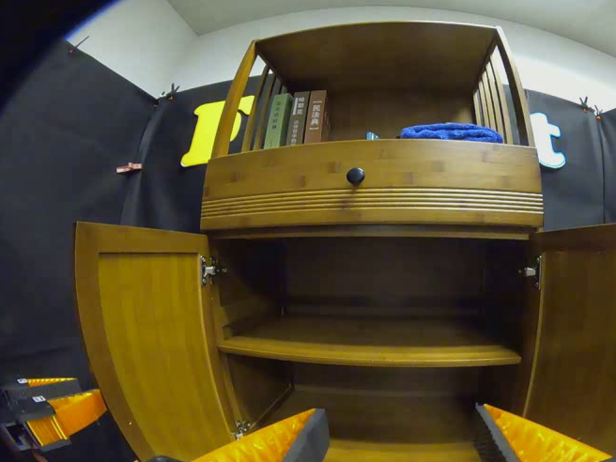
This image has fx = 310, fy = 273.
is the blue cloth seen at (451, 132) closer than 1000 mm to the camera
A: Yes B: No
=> A
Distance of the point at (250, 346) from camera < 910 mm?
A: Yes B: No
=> A
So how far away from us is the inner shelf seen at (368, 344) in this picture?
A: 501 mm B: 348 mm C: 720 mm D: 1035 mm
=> A
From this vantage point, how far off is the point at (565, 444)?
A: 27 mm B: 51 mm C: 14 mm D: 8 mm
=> B
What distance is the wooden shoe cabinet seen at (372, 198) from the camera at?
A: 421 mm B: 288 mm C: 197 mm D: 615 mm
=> A
